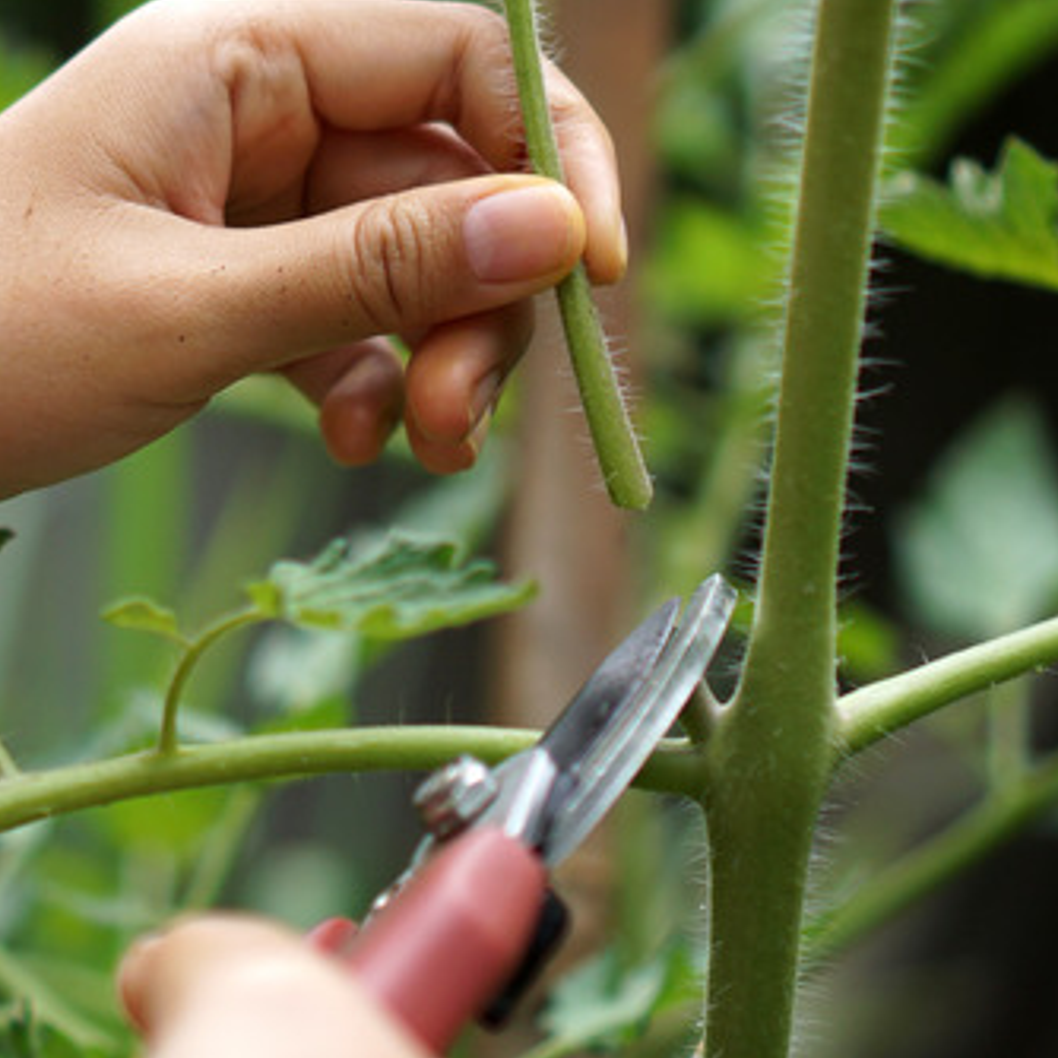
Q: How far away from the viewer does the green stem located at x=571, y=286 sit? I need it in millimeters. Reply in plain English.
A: Along the camera's viewing axis, the green stem located at x=571, y=286 is 603 millimetres out.
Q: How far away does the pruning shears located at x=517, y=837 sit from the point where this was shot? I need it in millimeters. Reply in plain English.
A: The distance from the camera to the pruning shears located at x=517, y=837 is 544 millimetres.
